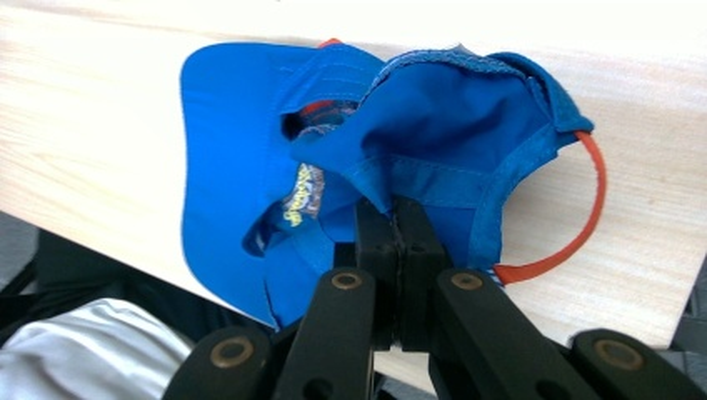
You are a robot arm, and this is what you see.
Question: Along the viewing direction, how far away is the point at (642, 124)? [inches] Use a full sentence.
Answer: The distance from the camera to the point at (642, 124) is 7.0 in.

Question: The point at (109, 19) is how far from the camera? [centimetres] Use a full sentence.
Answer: Seen from the camera, the point at (109, 19) lies at a depth of 28.9 cm.

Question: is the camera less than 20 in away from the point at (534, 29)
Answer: yes

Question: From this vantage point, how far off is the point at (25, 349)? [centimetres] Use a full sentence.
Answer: Seen from the camera, the point at (25, 349) lies at a depth of 34.2 cm.

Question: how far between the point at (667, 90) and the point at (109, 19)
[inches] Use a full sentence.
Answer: Between the point at (667, 90) and the point at (109, 19), the distance is 14.8 in.

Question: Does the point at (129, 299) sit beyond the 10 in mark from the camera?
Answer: yes

